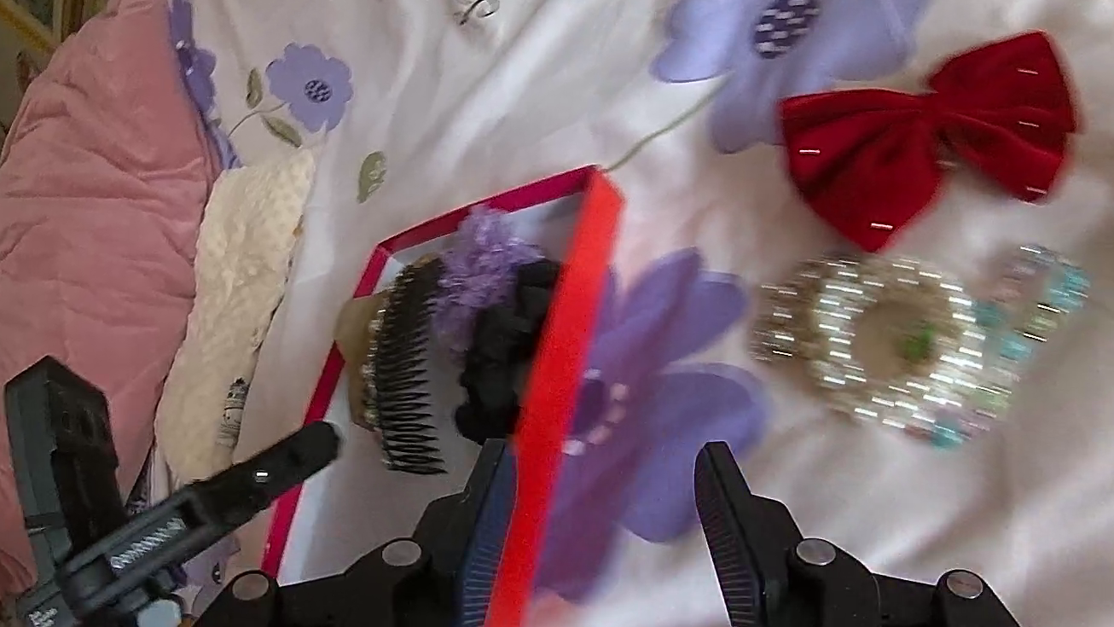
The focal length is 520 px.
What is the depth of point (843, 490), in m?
0.135
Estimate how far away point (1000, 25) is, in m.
0.149
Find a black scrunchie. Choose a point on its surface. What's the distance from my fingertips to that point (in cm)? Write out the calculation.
Where the fingertips would meet: at (604, 459), depth ≈ 12.9 cm
Black scrunchie: at (508, 330), depth ≈ 20.1 cm
Forward = object depth - fingertip depth = 20.1 - 12.9 = 7.2 cm
Right of the fingertips ≈ -3.6 cm
Down from the fingertips ≈ -3.1 cm
Straight-line distance = √(forward² + right² + down²) = √(7.2² + (-3.6)² + (-3.1)²) = 8.6 cm
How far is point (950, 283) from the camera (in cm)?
13.3
